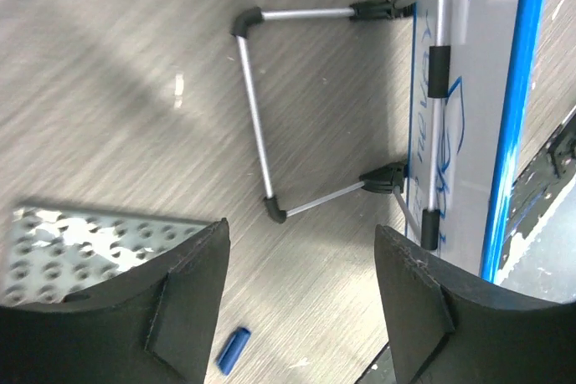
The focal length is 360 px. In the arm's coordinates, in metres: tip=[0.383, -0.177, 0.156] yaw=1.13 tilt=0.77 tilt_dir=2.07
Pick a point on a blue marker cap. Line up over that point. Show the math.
Blue marker cap: pixel (234, 348)
Going straight down, the gripper lands at: (208, 164)
Offset right in the image ≈ 0.011 m
Offset up in the image ≈ -0.167 m
Image right, in the arm's axes = (cos(yaw), sin(yaw)) = (cos(1.13), sin(1.13)) = (0.427, 0.904)
Image up, in the arm's axes = (-sin(yaw), cos(yaw)) = (-0.904, 0.427)
Move = offset right × image right + offset up × image up = 0.011 × (0.427, 0.904) + (-0.167) × (-0.904, 0.427) = (0.156, -0.061) m
Goal = tip + move = (0.383, -0.177) + (0.156, -0.061) = (0.539, -0.238) m
Length of the move = √(0.156² + (-0.061)²) = 0.168 m
Lined up to begin with (within 0.02 m)? 0.168 ≥ 0.02, so no
